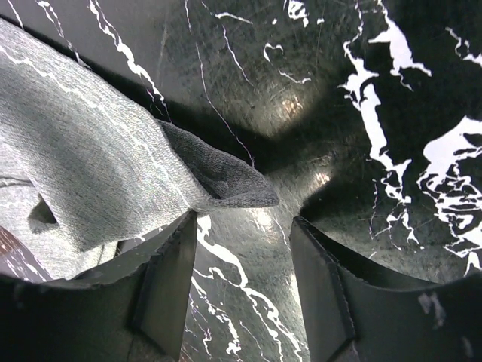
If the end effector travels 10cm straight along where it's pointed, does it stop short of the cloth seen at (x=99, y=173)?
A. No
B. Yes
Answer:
A. No
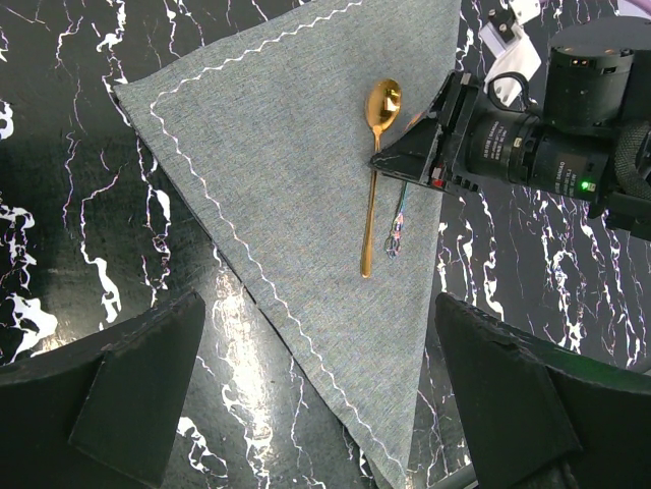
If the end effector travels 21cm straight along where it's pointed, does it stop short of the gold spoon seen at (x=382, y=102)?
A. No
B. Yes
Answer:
B. Yes
